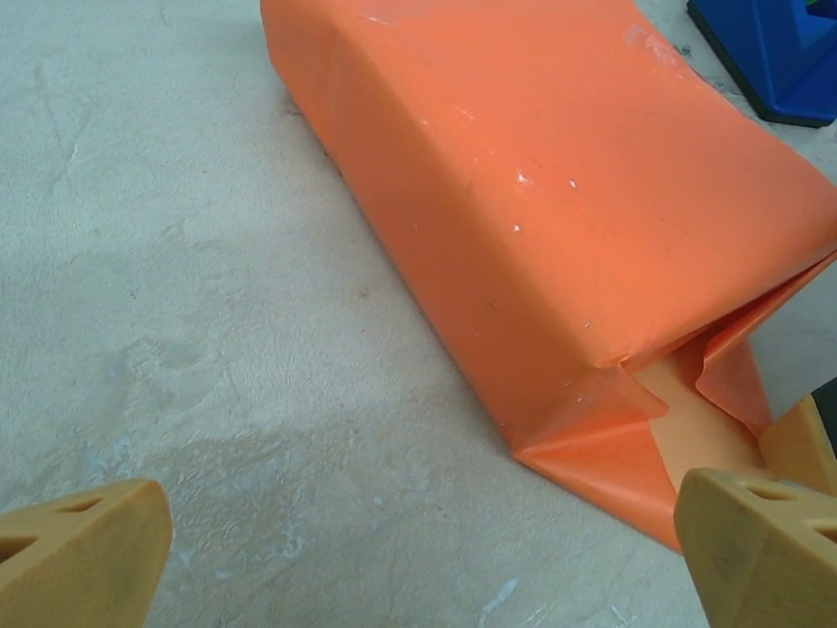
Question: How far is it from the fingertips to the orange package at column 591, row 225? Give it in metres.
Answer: 0.104 metres

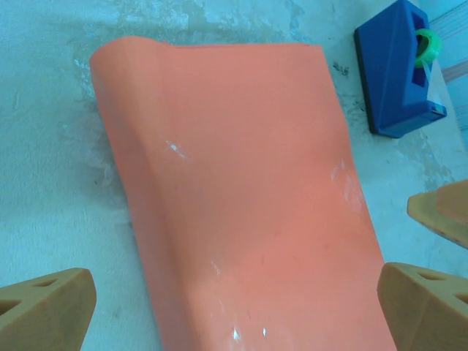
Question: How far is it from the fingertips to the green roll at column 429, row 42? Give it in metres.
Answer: 0.382 metres

